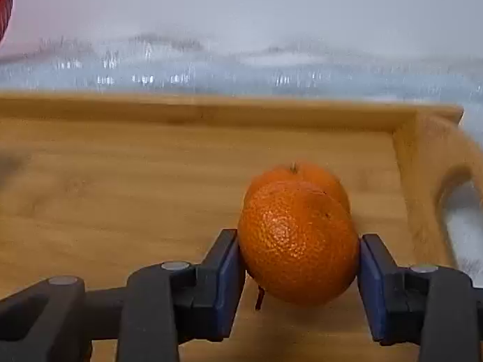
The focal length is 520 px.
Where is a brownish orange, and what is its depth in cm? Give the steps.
Position in the image: (297, 238)
Endpoints: (298, 180), (298, 304)
Span in the image = 304 − 180 = 124 px
Physical span ≈ 3.4 cm
Distance from the camera = focal length × physical span / span in the image = 520 × 3.4 / 124 = 14.3 cm
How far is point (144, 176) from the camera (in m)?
0.264
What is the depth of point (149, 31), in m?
0.650
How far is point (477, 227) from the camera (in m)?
0.226
